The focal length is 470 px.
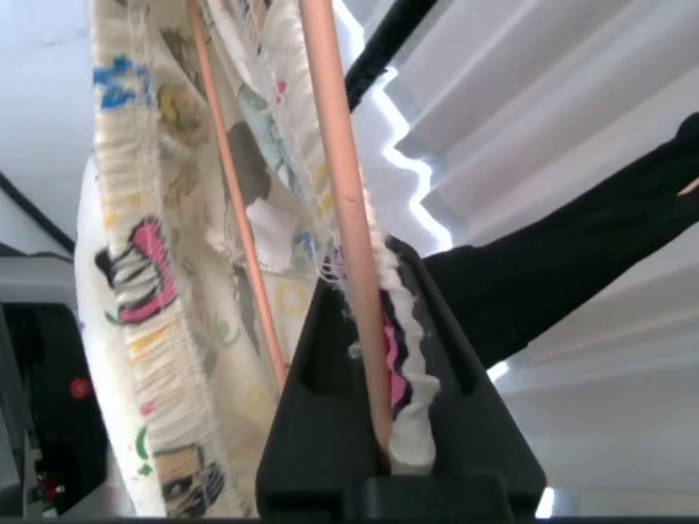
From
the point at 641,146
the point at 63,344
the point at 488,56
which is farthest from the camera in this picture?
the point at 488,56

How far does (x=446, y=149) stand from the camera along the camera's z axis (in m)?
1.422

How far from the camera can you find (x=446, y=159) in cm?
141.6

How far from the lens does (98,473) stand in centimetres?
64.6

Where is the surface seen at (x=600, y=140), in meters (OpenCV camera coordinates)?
(0.545, -0.265, 1.039)

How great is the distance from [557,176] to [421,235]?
16.64 inches

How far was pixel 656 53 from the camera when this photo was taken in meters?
0.918

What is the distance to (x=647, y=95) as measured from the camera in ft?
3.098

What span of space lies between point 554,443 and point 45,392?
1208 mm

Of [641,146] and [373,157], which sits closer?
[641,146]

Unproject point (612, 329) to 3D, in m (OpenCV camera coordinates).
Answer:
(0.610, 0.158, 1.114)

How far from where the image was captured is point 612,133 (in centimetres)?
101.5

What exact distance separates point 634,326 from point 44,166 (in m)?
1.360

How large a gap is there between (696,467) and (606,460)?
209 mm

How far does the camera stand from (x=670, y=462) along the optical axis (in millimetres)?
1038

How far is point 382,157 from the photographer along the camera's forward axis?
4.793ft

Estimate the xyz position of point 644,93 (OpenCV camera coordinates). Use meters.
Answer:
(0.584, -0.334, 0.948)

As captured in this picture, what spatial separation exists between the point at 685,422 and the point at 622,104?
67.8 centimetres

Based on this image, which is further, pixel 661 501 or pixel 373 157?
pixel 373 157

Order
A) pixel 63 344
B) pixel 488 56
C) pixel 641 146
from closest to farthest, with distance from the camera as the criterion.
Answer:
1. pixel 63 344
2. pixel 641 146
3. pixel 488 56

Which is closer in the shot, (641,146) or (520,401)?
(641,146)

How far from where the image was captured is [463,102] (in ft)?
4.330

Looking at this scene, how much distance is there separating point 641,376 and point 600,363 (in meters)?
0.095
